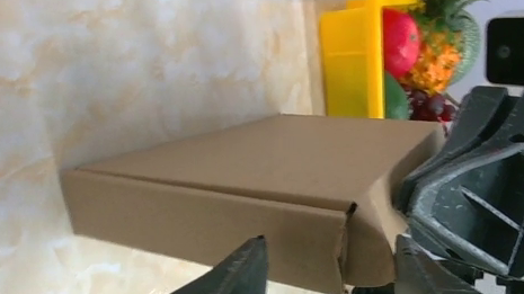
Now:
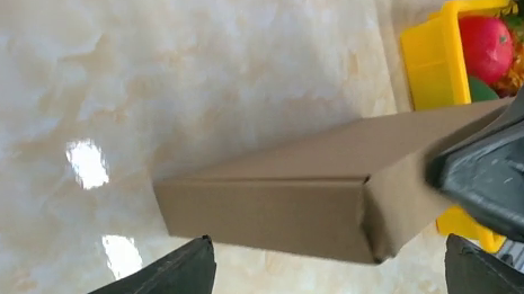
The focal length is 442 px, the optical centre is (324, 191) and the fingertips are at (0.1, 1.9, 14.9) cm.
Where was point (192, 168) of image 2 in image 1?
[107, 155]
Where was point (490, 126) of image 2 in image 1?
[442, 152]
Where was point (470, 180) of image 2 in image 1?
[433, 207]
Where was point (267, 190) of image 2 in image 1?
[227, 205]
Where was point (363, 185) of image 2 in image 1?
[347, 215]
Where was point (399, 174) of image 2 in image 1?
[376, 197]
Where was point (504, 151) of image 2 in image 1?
[460, 179]
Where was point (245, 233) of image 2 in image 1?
[183, 245]
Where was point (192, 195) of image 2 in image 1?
[120, 193]
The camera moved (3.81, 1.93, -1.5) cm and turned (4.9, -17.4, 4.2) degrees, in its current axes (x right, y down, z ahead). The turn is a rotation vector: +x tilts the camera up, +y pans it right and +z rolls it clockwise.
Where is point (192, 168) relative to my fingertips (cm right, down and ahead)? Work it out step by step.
Same point in image 1: (107, 155)
Lens distortion: small
Without the rotation = (107, 155) rotated by (-4.9, 17.4, -4.2) degrees = (256, 205)
Parallax in x = 256 - 192 = 64 px
Pixels from centre = 256 - 324 = -68 px
Depth = (focal length * move right - pixels from centre * move ahead) / parallax = (442 * 3.81 - (-68) * (-1.5)) / 64 = (1684.02 - 102) / 64 = 1582.02 / 64 = 24.7 cm
Right of the camera = (x - centre x) * depth / focal length = (192 - 324) * 24.7 / 442 = -7.4 cm
Down from the camera = (y - centre y) * depth / focal length = (168 - 191) * 24.7 / 442 = -1.3 cm
From the fingertips = (right, down, depth) - fingertips = (-7.4, -1.3, 24.7) - (0.1, 1.9, 14.9) = (-7.5, -3.2, 9.8) cm
Would the fingertips close on that exact spot? no
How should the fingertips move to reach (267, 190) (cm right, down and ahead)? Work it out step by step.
Same point in image 1: (227, 205)
Lens distortion: small
Without the rotation = (227, 205) rotated by (-4.9, 17.4, -4.2) degrees = (365, 245)
Parallax in x = 365 - 267 = 98 px
Pixels from centre = 365 - 324 = 41 px
Depth = (focal length * move right - pixels from centre * move ahead) / parallax = (442 * 3.81 - 41 * (-1.5)) / 98 = (1684.02 - (-61.5)) / 98 = 1745.52 / 98 = 17.8 cm
Right of the camera = (x - centre x) * depth / focal length = (267 - 324) * 17.8 / 442 = -2.3 cm
Down from the camera = (y - centre y) * depth / focal length = (190 - 191) * 17.8 / 442 = 0.0 cm
From the fingertips = (right, down, depth) - fingertips = (-2.3, 0.0, 17.8) - (0.1, 1.9, 14.9) = (-2.4, -1.9, 2.9) cm
Would the fingertips close on that exact spot? no
